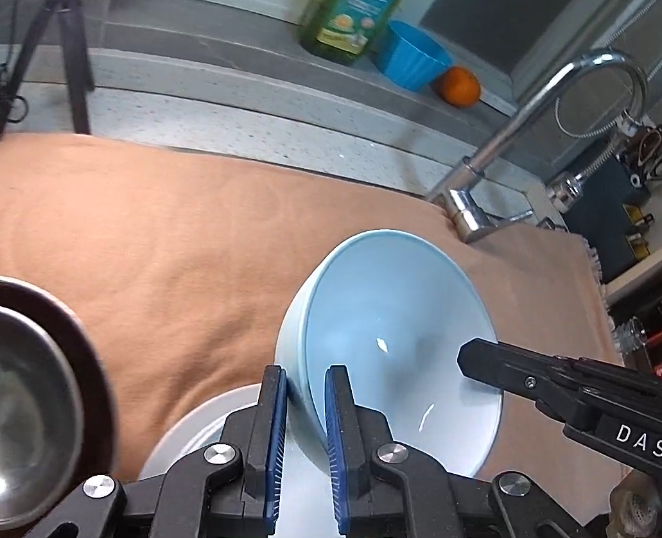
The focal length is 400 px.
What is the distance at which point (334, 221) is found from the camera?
1.248 feet

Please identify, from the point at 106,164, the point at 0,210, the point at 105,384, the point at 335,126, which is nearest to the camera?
the point at 105,384

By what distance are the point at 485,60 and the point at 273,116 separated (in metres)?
0.460

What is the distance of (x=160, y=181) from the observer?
311 mm

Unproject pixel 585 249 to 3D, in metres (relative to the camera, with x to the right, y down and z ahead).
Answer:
(0.456, -0.036, 0.600)

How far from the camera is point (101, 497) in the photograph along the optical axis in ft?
0.195

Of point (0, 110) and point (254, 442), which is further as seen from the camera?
point (0, 110)

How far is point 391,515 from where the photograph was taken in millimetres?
66

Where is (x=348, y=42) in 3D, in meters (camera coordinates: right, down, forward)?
(0.026, -0.284, 0.436)

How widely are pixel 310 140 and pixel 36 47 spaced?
34.7 cm

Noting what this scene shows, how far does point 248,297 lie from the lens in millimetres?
293

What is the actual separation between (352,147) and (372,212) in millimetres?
154

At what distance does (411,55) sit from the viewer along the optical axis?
46.8cm

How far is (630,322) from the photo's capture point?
0.557 m

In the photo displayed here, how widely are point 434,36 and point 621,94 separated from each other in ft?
1.248

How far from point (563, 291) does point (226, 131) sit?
53.0 centimetres

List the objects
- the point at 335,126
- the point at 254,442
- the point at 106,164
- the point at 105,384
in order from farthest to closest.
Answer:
1. the point at 335,126
2. the point at 106,164
3. the point at 105,384
4. the point at 254,442

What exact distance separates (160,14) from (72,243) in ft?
1.027

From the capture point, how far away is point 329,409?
0.101 m

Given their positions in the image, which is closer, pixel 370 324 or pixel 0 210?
pixel 370 324

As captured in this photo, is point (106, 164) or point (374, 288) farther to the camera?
point (106, 164)

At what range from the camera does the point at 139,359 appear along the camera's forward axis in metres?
0.230

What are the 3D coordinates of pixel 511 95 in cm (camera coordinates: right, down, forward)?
(37.9, -35.8, 70.4)
